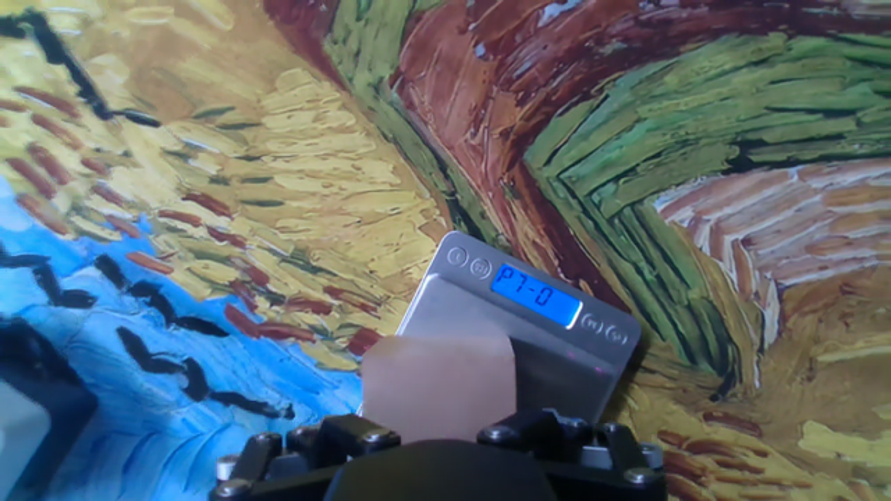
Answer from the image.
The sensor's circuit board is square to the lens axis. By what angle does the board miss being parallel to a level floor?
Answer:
approximately 4 degrees
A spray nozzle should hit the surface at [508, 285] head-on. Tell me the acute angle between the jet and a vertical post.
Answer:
approximately 10 degrees
